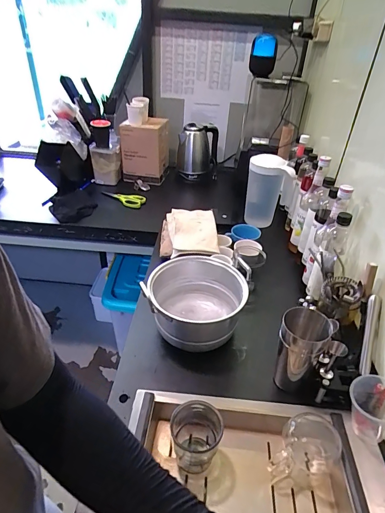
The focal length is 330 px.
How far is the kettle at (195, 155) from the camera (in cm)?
146.5
